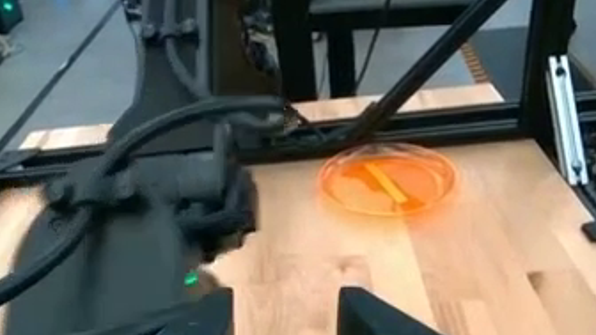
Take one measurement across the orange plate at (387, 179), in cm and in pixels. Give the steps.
True size ~ 16.2 cm
Edge pixels: (318, 179), (454, 179)
Size in pixels = 454 - 318 = 136 px
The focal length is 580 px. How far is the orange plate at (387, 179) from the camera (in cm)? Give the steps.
Distance from the camera = focal length * true size / size in pixels = 580 * 16.2 / 136 = 69.1 cm
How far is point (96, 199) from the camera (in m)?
0.214
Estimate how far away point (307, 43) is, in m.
1.200
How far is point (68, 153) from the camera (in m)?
0.861
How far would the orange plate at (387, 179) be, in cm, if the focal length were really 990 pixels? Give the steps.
Distance from the camera = focal length * true size / size in pixels = 990 * 16.2 / 136 = 117.9 cm
